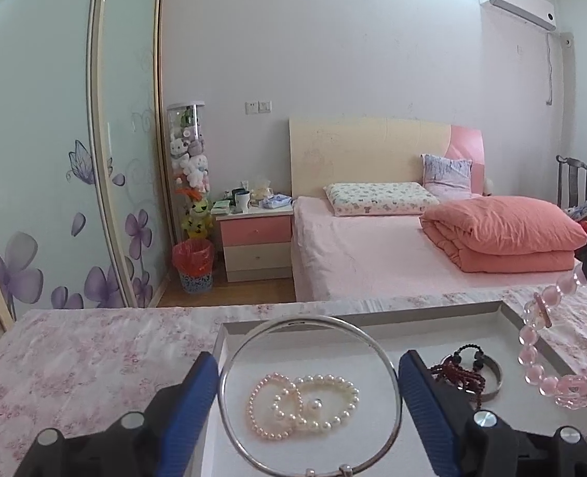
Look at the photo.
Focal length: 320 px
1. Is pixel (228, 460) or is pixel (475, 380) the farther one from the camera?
pixel (475, 380)
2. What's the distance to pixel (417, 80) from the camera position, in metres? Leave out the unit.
2.00
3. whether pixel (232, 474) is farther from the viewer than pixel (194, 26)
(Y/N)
N
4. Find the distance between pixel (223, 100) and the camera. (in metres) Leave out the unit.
1.99
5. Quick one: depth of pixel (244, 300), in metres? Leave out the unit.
1.81
